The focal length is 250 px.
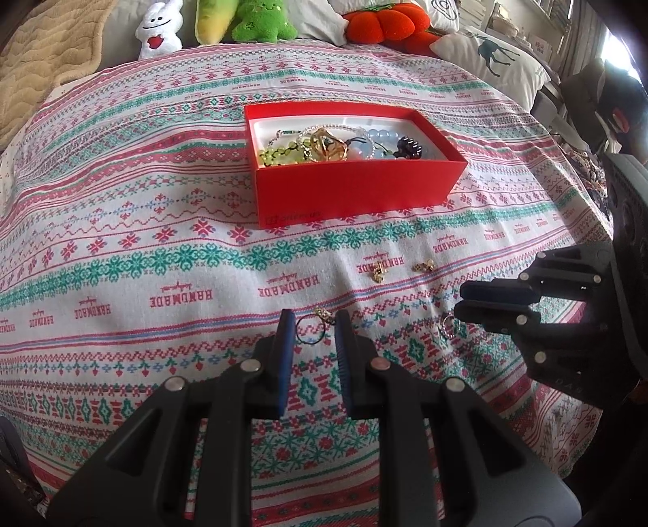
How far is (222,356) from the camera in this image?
4.77 inches

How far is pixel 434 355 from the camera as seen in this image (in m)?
0.14

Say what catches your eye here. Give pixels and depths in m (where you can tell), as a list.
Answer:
- white pillow (490, 56)
- thin hoop earring (310, 330)
- red box (356, 191): 0.170 m
- orange pumpkin cushion (380, 22)

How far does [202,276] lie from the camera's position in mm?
138

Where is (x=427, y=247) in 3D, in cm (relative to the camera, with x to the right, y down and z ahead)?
(9.2, -0.6, 18.5)

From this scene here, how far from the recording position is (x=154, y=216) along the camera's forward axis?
6.06 inches

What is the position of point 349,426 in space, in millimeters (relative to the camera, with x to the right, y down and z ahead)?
(19, 89, 108)

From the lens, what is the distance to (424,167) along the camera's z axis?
16.6cm

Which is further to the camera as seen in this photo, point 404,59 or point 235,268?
point 404,59

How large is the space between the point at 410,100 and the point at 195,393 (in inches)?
18.49

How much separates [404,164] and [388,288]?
0.09m

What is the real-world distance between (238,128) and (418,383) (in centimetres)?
26.3

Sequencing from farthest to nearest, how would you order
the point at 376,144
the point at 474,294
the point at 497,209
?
the point at 497,209, the point at 376,144, the point at 474,294

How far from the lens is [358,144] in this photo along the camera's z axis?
0.18 metres

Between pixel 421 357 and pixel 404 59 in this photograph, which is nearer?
pixel 421 357

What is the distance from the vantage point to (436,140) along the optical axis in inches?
7.92

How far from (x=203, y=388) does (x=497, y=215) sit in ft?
0.98

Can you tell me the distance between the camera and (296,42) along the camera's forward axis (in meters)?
0.48
